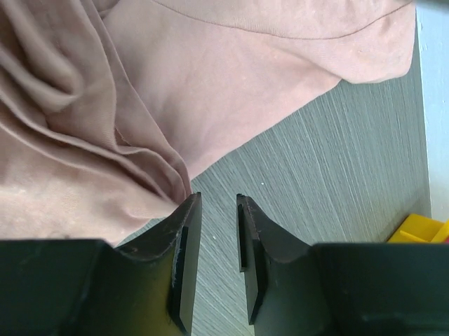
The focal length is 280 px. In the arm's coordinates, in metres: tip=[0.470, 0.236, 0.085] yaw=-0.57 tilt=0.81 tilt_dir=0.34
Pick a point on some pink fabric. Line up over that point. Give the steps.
Pink fabric: pixel (127, 94)
Where the gripper would land: (189, 181)
Offset right in the image: about -0.034 m
Offset up in the image: about 0.055 m
Image right, in the arm's axes = (cos(yaw), sin(yaw)) = (cos(-0.57), sin(-0.57)) = (0.842, -0.540)
Image up, in the arm's axes = (-sin(yaw), cos(yaw)) = (0.540, 0.842)
Move = offset right * image right + offset up * image up = -0.034 * (0.842, -0.540) + 0.055 * (0.540, 0.842) = (0.001, 0.065) m
Target = tip + move = (0.470, 0.236) + (0.001, 0.065) = (0.471, 0.301) m
Distance to move = sqrt(0.001^2 + 0.065^2) = 0.065 m
Lined up to begin with (within 0.02 m)? 0.065 >= 0.02, so no
